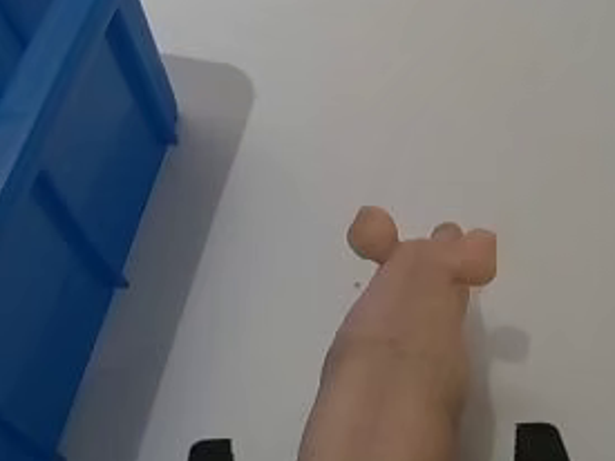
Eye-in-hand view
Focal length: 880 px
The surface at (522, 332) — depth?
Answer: around 20.9 centimetres
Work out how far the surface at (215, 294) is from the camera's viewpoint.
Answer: around 22.7 centimetres
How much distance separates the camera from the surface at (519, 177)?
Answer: around 23.3 centimetres
